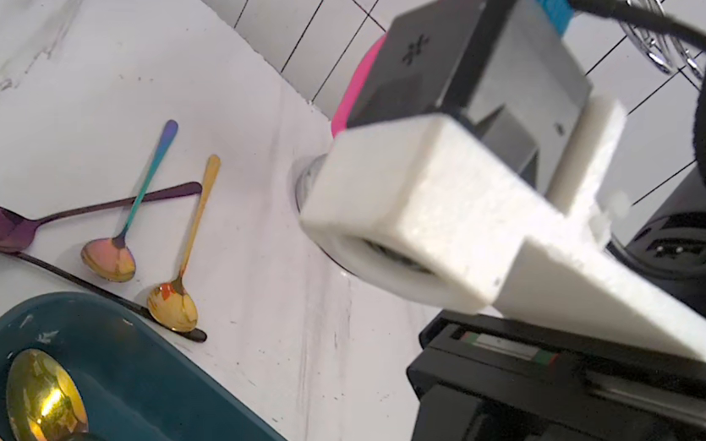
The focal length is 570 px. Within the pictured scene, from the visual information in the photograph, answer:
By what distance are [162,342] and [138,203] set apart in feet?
0.55

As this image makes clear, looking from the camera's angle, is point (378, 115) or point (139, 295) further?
point (139, 295)

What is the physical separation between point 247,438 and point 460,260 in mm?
271

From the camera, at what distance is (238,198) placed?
1.740 ft

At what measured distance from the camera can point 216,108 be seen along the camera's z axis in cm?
59.1

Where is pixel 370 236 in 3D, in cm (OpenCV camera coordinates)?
(0.3, 0.3, 9.4)

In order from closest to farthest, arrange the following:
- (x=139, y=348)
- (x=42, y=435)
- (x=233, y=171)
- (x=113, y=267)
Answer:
(x=42, y=435) < (x=139, y=348) < (x=113, y=267) < (x=233, y=171)

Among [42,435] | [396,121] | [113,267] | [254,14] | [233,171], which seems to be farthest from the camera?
[254,14]

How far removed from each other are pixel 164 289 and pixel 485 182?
13.84 inches

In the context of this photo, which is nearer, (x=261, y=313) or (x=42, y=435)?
(x=42, y=435)

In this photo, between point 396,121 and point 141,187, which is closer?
point 396,121

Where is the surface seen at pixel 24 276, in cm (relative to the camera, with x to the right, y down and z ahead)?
(-21.9, 3.4, 35.4)

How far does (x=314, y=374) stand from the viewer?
0.46 m

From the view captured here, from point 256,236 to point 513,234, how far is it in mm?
431

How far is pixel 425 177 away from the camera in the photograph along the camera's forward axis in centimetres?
9.0

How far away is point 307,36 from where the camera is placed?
729 millimetres

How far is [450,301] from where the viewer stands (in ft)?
0.34

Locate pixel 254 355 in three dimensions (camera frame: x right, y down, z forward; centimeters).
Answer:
(-7.7, 10.0, 43.3)

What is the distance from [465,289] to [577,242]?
0.03 m

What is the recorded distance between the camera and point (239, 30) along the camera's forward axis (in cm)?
74.7

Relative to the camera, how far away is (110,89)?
0.51 metres

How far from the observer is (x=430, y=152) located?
0.300 ft

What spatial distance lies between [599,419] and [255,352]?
1.108 ft
